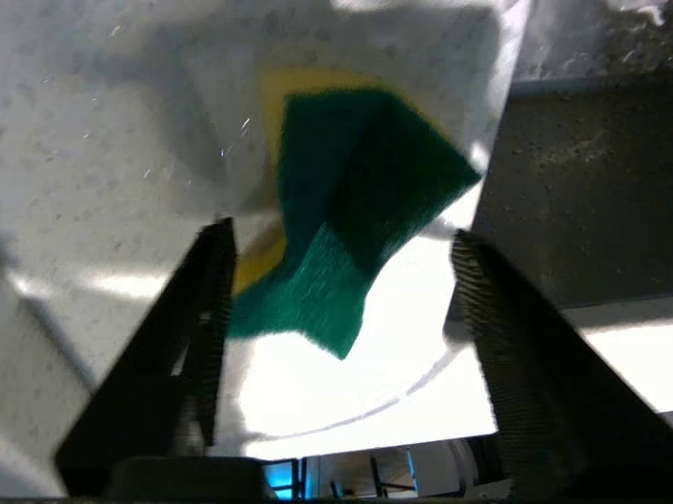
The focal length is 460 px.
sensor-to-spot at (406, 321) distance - 196 millimetres
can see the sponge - true
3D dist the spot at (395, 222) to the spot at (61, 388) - 152 millimetres
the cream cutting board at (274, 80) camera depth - can't see any cream cutting board
